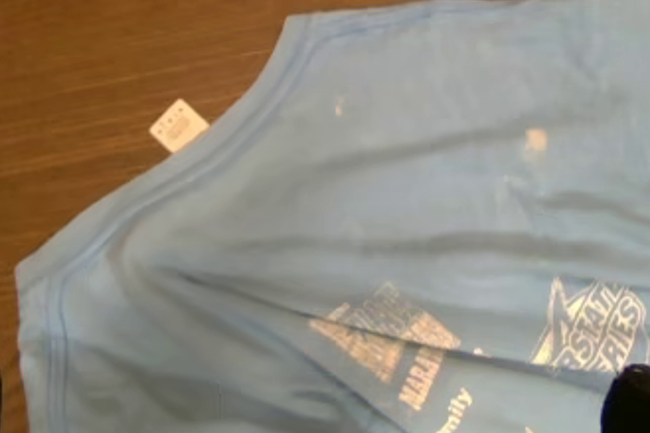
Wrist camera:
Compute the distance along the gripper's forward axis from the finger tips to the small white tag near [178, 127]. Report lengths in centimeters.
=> 27.3 centimeters
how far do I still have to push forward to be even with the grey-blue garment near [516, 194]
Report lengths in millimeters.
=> 252 millimeters
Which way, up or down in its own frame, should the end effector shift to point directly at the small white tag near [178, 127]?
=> down
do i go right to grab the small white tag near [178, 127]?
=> no
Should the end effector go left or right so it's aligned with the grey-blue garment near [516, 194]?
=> right
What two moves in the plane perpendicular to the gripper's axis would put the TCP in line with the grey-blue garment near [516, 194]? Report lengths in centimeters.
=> right 12.0 centimeters, down 10.8 centimeters
